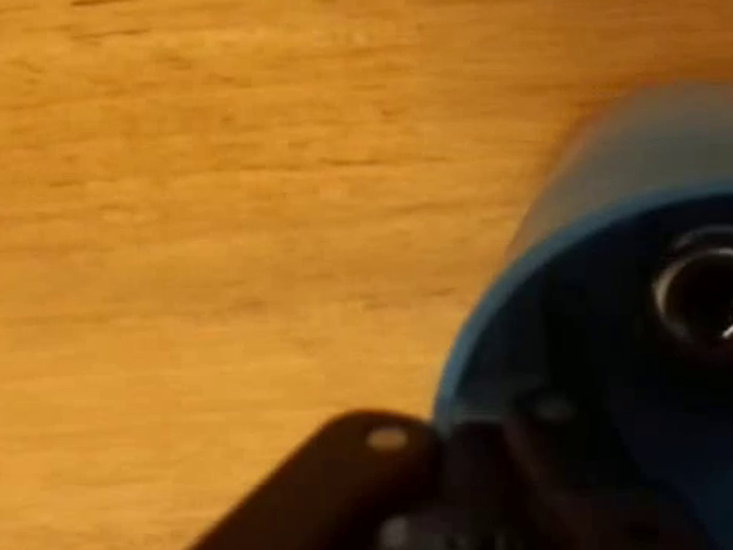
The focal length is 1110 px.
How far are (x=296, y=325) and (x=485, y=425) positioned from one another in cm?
10.9

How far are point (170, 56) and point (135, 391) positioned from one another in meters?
0.076

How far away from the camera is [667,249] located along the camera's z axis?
0.206 metres

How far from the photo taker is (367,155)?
0.219 metres

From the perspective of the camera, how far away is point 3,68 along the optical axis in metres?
0.225

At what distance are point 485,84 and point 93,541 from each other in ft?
0.468

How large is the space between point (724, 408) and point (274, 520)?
0.394ft

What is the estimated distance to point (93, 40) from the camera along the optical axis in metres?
0.219

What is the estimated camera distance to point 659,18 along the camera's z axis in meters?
0.198

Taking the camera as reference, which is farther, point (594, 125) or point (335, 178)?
point (335, 178)

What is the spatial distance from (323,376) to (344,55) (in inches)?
2.75

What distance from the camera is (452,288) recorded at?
22.7 centimetres

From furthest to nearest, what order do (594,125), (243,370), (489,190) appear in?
(243,370)
(489,190)
(594,125)

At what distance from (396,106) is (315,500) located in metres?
0.118

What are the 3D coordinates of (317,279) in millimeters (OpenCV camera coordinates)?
(-10, 1, 232)

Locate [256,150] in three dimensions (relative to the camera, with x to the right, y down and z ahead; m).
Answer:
(-0.021, -0.025, 0.222)

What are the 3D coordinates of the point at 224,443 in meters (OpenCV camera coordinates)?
(-0.030, 0.037, 0.252)

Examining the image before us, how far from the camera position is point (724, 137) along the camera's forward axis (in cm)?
14.8

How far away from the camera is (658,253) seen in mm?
208

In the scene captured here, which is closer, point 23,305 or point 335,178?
point 335,178

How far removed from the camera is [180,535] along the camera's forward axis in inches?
10.42

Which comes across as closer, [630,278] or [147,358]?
[630,278]

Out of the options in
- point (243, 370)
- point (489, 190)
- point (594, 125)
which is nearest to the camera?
point (594, 125)
